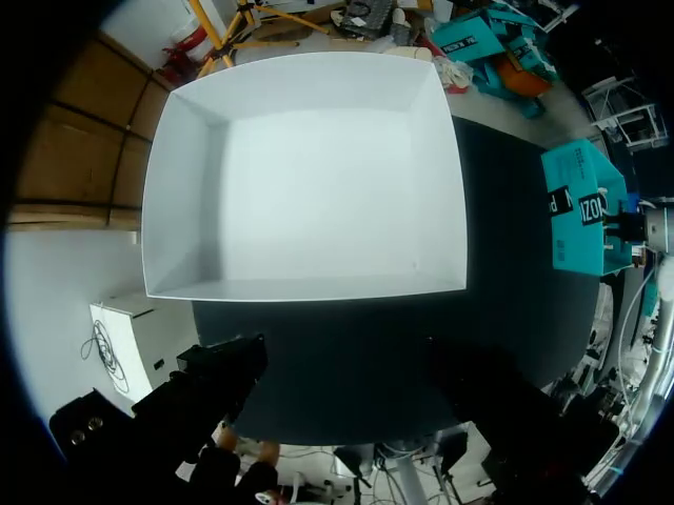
distance camera to the spot at (x=228, y=77) (meters) = 0.222
distance camera to the spot at (x=211, y=306) (meters) = 0.343
distance camera to the spot at (x=242, y=236) (meters) = 0.338
distance camera to the spot at (x=394, y=72) (meters) = 0.239
distance camera to the spot at (x=255, y=329) (meters) = 0.343
distance camera to the spot at (x=166, y=284) (meters) = 0.250
measured depth of the spot at (x=383, y=425) (meters) = 0.347
Euclidean distance the spot at (x=211, y=306) to the spot at (x=255, y=329) (meters) = 0.093
